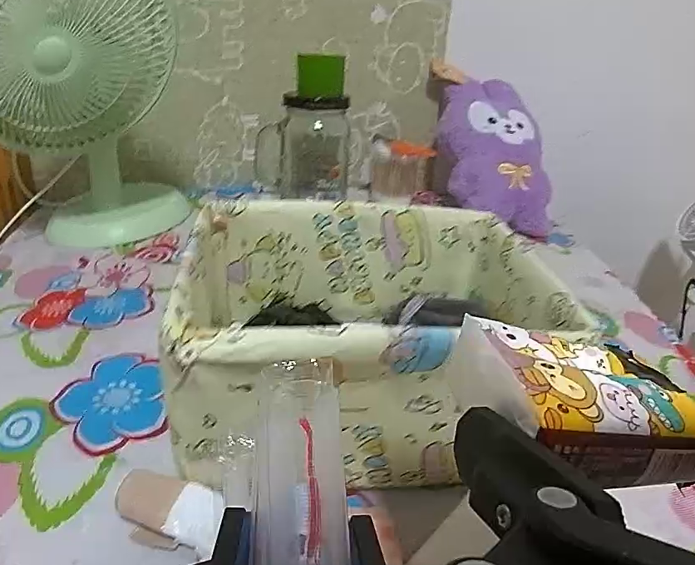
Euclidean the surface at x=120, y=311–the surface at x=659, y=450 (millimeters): 384
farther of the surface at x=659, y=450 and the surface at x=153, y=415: surface at x=153, y=415
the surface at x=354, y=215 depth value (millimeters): 333
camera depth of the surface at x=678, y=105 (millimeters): 714
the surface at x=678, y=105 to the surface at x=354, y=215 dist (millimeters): 741
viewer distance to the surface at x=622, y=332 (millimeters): 428
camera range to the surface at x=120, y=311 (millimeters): 386
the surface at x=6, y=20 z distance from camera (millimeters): 338
